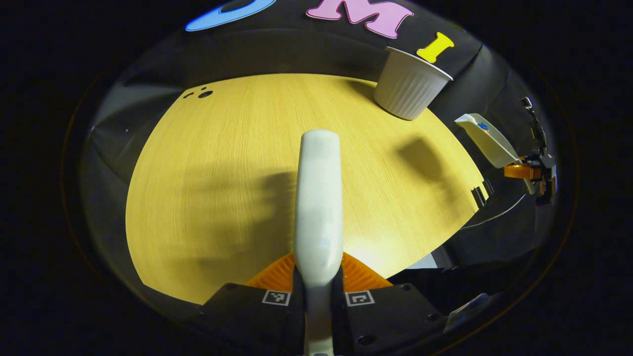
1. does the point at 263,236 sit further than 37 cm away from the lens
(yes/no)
No
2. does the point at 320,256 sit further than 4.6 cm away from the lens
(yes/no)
Yes
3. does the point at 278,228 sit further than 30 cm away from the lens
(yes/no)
No
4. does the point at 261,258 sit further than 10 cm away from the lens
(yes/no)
Yes
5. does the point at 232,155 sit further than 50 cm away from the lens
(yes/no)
No
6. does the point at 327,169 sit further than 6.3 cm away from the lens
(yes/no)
Yes
